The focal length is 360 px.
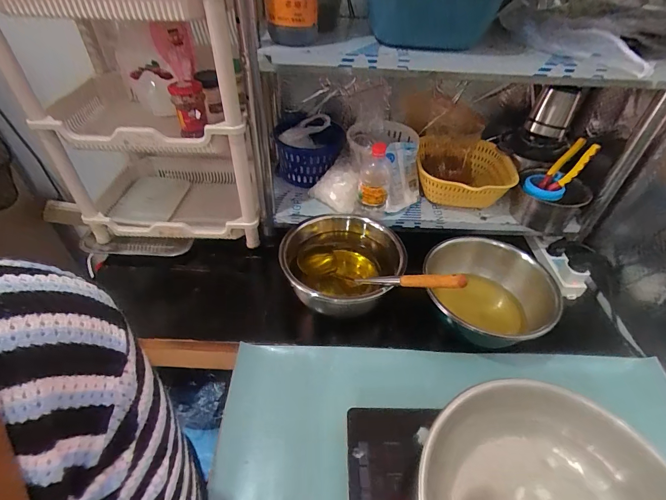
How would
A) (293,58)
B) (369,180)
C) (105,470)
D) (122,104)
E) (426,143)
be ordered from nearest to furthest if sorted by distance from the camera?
(105,470), (293,58), (369,180), (122,104), (426,143)

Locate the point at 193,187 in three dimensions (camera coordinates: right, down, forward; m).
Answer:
(-0.407, -0.182, 1.055)

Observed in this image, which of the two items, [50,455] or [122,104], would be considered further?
[122,104]

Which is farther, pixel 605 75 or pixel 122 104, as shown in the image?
pixel 122 104

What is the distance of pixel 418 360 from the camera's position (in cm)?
67.7

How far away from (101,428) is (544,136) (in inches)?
39.99

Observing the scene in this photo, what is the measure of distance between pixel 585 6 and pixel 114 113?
99.3cm

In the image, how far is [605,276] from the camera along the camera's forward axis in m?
0.804

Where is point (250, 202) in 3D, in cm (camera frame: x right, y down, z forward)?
(-19.2, -11.2, 84.7)

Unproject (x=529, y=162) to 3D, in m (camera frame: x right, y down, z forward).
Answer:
(0.501, -0.223, 0.928)

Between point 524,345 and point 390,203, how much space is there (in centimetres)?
40.5

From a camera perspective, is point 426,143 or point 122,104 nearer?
point 122,104

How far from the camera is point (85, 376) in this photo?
16.1cm

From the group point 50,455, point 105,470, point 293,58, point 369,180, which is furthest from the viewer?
point 369,180

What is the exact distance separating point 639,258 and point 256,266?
0.852m

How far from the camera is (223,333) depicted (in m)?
0.800

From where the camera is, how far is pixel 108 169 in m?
0.768

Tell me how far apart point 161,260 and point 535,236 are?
899 mm

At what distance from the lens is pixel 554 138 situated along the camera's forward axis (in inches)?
34.66

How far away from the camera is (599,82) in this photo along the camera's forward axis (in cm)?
65.1

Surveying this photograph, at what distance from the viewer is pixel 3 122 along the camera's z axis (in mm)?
953

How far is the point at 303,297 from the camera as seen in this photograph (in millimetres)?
738

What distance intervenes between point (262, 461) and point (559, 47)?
0.871 meters
